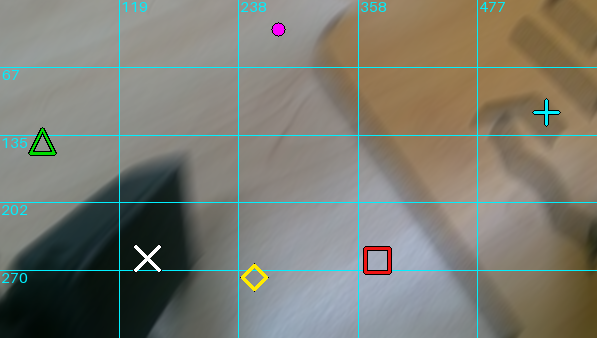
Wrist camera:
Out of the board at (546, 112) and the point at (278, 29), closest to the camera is the board at (546, 112).
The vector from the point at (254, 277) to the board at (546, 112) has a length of 8.2 centimeters.
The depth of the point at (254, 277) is 10.1 centimeters.
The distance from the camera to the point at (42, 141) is 12.3 centimeters.
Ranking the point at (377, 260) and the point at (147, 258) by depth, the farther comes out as the point at (377, 260).
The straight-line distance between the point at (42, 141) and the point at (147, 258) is 6.8 centimeters.
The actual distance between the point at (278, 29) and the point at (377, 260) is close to 7.3 centimeters.
